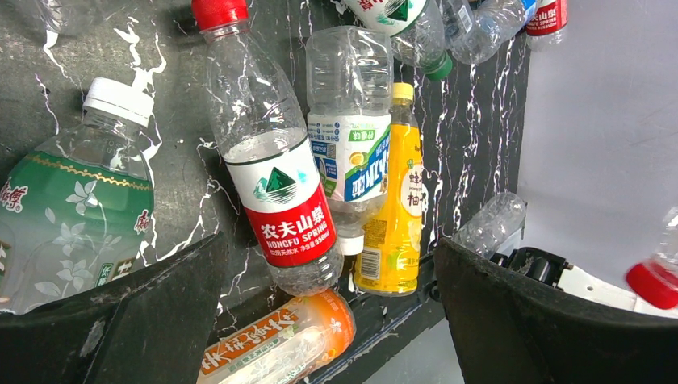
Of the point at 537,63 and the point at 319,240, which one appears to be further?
the point at 537,63

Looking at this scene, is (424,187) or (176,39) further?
(424,187)

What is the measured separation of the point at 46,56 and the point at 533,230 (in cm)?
87.4

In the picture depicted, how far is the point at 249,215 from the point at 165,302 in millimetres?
164

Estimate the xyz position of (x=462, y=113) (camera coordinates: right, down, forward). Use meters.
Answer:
(0.184, -0.118, 0.527)

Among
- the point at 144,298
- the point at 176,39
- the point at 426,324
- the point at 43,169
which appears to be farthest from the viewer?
the point at 426,324

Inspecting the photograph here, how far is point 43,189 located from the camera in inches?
5.83

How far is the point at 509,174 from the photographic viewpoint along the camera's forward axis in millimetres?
717

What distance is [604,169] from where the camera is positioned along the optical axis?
67.4 cm

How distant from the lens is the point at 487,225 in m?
0.56

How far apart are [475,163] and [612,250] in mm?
375

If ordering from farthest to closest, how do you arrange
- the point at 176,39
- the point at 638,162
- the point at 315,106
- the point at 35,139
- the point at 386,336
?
1. the point at 638,162
2. the point at 386,336
3. the point at 315,106
4. the point at 176,39
5. the point at 35,139

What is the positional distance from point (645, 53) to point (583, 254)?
393mm

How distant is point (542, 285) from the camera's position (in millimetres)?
88

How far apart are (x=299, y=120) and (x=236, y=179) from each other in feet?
0.20

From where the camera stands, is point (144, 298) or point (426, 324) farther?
point (426, 324)

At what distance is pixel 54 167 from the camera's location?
15.2 centimetres

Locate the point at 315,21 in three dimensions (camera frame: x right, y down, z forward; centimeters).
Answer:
(-2.1, -15.0, 30.6)

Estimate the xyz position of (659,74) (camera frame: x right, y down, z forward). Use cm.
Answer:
(54.1, -19.9, 59.5)

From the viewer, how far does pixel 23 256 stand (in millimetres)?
148

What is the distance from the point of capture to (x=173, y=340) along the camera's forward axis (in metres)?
0.10

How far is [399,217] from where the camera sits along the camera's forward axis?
34.6 centimetres

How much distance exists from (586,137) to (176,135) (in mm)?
745
